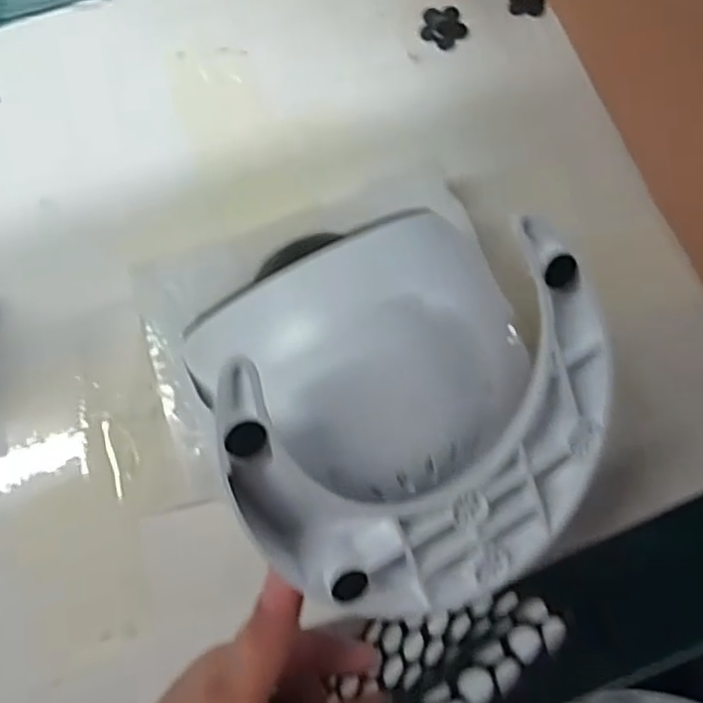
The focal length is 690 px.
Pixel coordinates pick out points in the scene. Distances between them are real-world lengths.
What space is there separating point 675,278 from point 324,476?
189 mm

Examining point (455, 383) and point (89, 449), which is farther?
point (89, 449)

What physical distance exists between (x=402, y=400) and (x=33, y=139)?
24.4cm

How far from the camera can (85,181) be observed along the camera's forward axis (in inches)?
13.01

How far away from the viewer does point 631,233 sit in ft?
1.054

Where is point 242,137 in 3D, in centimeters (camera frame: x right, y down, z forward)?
(-5.6, -11.1, 33.9)

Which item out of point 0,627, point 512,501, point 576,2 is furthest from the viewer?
point 576,2

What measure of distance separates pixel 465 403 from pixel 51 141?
0.820 ft

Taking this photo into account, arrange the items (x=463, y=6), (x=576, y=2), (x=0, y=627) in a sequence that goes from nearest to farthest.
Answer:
(x=0, y=627) → (x=576, y=2) → (x=463, y=6)

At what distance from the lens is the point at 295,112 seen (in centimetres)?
34.4

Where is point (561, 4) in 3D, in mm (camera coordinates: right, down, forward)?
(104, -173, 332)

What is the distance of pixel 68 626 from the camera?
0.293 m

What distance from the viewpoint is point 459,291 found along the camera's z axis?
22.4 cm

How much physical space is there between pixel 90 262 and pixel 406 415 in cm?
18.6

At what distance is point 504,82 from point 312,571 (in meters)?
0.266

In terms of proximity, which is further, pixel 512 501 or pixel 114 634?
pixel 114 634

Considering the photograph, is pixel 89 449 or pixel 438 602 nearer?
pixel 438 602

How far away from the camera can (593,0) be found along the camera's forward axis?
12.66 inches

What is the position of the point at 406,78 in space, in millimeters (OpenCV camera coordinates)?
(29, -146, 354)

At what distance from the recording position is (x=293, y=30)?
35.3 cm

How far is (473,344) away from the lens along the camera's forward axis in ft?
0.740

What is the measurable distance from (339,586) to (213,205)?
0.654 feet

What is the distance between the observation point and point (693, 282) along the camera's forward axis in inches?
12.09
